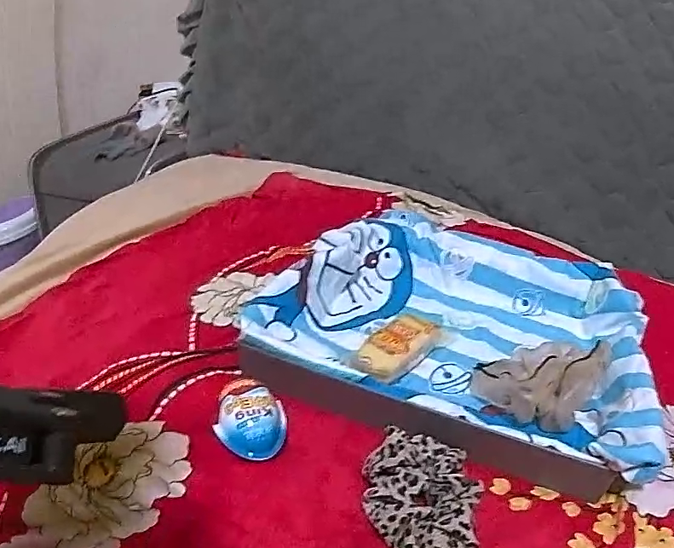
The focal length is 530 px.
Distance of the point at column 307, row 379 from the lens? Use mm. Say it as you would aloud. three hundred ninety millimetres
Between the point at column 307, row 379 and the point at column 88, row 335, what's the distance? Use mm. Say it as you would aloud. two hundred eighteen millimetres
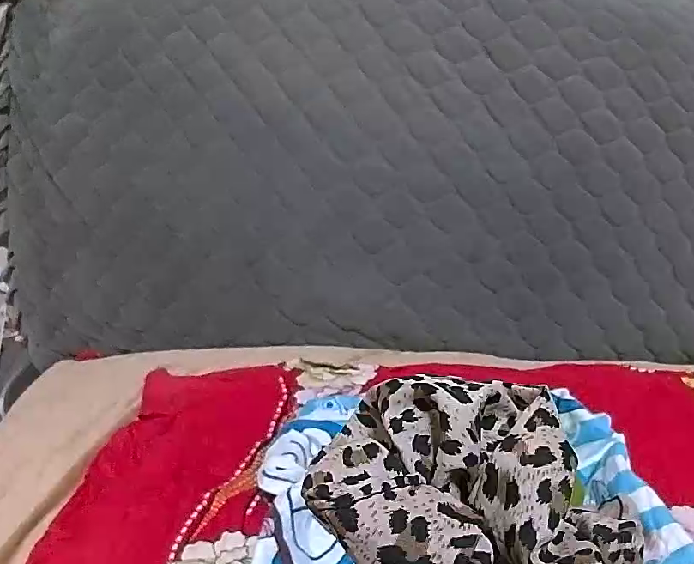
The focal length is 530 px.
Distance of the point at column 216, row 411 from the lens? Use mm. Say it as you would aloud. five hundred sixty-six millimetres
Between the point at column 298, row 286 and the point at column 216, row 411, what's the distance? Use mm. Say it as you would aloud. two hundred eighteen millimetres
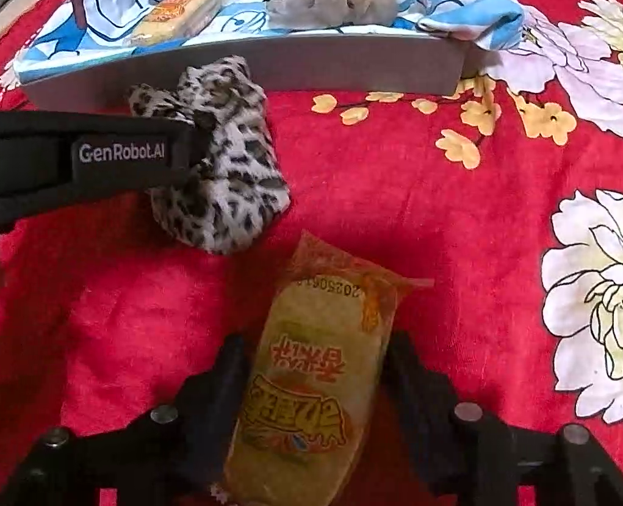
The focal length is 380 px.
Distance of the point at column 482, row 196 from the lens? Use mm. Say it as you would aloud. one hundred forty-six millimetres
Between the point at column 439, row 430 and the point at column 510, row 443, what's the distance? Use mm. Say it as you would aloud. seventeen millimetres
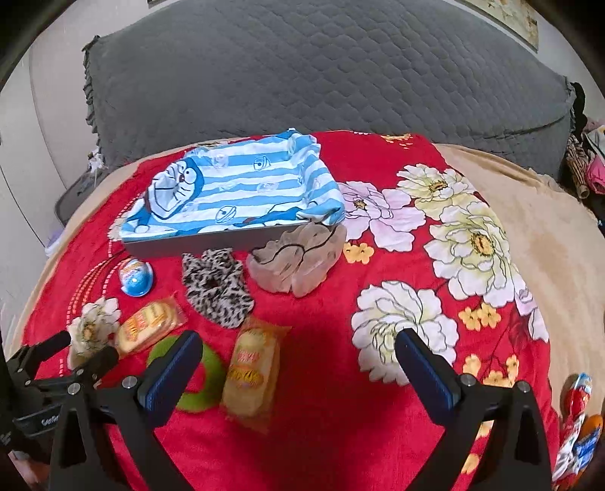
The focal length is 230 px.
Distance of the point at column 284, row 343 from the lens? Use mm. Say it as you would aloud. two hundred six millimetres
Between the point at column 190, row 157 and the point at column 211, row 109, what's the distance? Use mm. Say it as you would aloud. two hundred seventy-one millimetres
